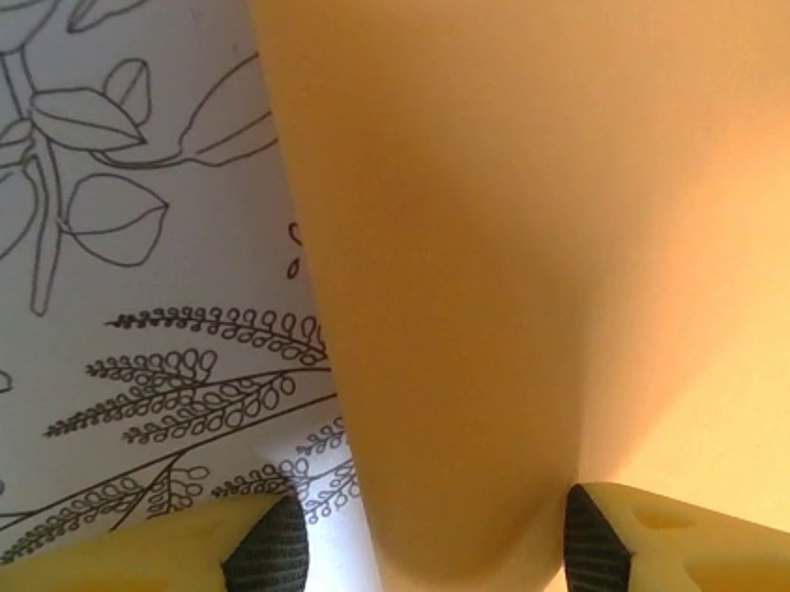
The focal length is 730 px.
Work out how much the end effector should move sideways and vertically to point at the orange paper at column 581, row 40. (in meters) -> 0.016 meters right and 0.058 meters up.
camera to the orange paper distance pls
(in meters) -> 0.079 meters.
